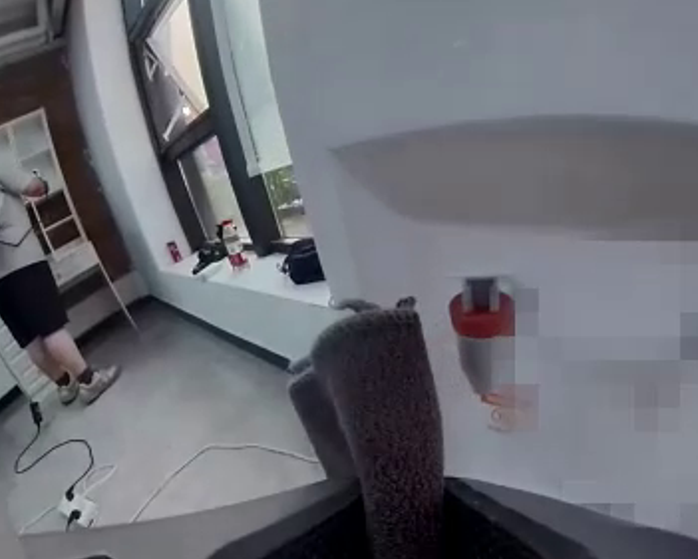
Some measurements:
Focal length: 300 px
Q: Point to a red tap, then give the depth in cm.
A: (484, 319), 10.2 cm
